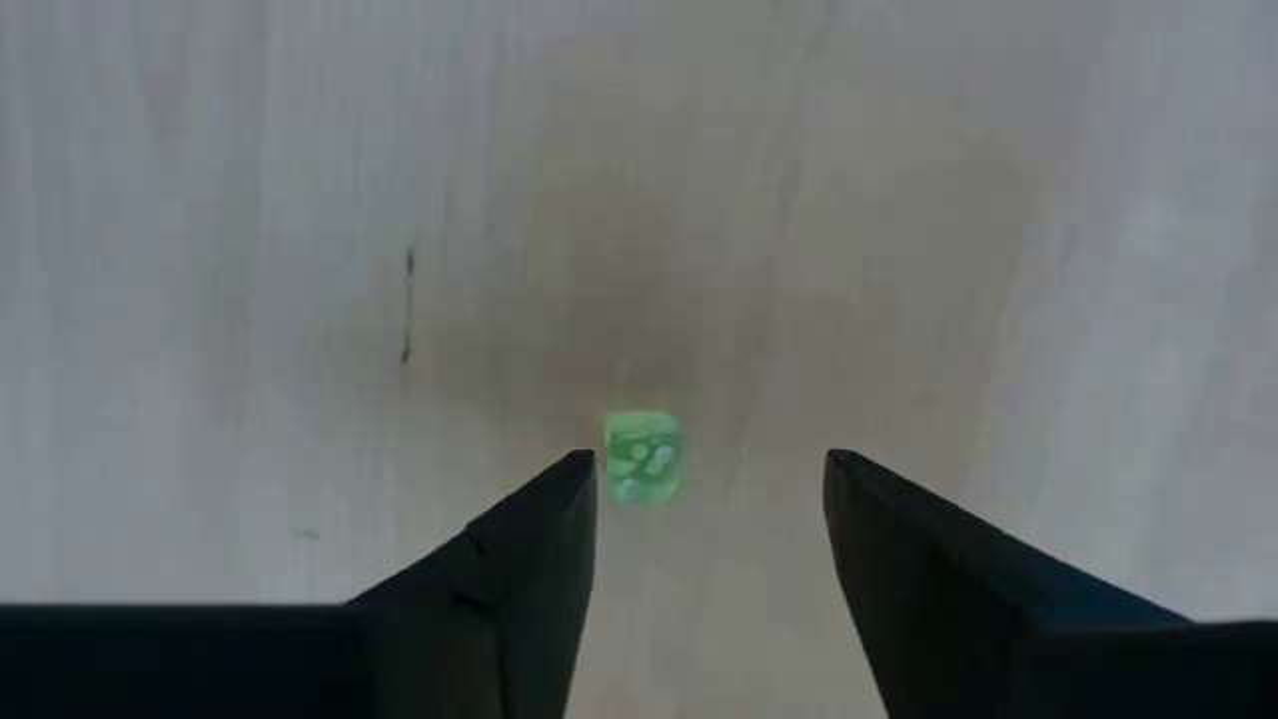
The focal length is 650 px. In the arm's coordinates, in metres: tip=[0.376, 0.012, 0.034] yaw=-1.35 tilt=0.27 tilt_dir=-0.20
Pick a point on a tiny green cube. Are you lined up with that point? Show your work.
Tiny green cube: at (641, 458)
Going straight down, the gripper lands at: (685, 454)
Offset right in the image: about -0.008 m
Offset up in the image: about -0.001 m
Image right, in the arm's axes = (cos(yaw), sin(yaw)) = (cos(-1.35), sin(-1.35)) = (0.219, -0.976)
Image up, in the arm's axes = (-sin(yaw), cos(yaw)) = (0.976, 0.219)
Move = offset right * image right + offset up * image up = -0.008 * (0.219, -0.976) + (-0.001) * (0.976, 0.219) = (-0.003, 0.008) m
New position = tip + move = (0.376, 0.012) + (-0.003, 0.008) = (0.373, 0.020) m
Distance to move = sqrt((-0.003)^2 + 0.008^2) = 0.009 m
Lined up (within 0.02 m)? 0.009 < 0.02, so yes
